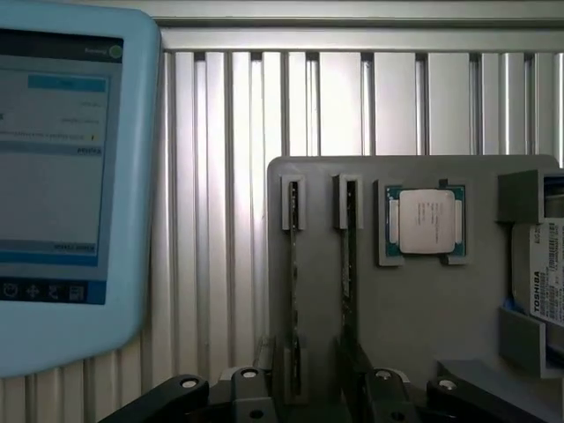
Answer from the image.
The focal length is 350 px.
### distance camera the thin green ram stick near 293,296
About 237 mm from the camera.

### Say how far the thin green ram stick near 293,296 is from the grey plastic tray near 415,317.
Estimated: 87 mm.

### How far does the grey plastic tray near 415,317 lie from the point of view of this shot?
The grey plastic tray near 415,317 sits about 241 mm away.

### Of point 95,300 and point 420,336, which lies nearer to the camera?
Point 95,300 is nearer the lens.

### How far are point 285,283 and point 479,205 from each other?
My estimate is 147 mm.

